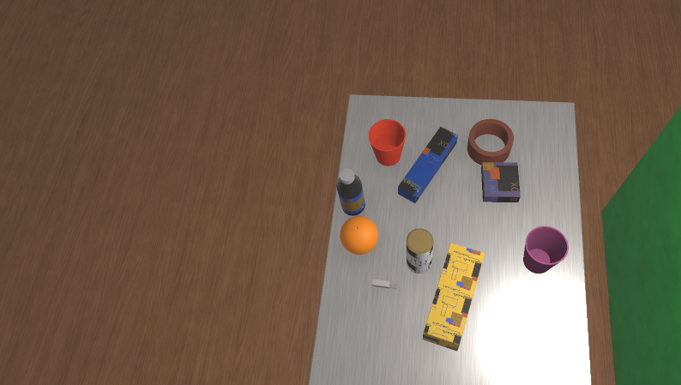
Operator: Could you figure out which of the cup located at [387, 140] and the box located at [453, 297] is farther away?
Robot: The cup
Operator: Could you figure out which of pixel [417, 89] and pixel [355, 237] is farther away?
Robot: Pixel [417, 89]
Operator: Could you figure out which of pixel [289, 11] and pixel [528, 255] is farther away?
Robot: Pixel [289, 11]
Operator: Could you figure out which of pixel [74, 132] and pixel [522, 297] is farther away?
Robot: Pixel [74, 132]
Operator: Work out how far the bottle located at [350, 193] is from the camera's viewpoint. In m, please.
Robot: Approximately 1.184 metres
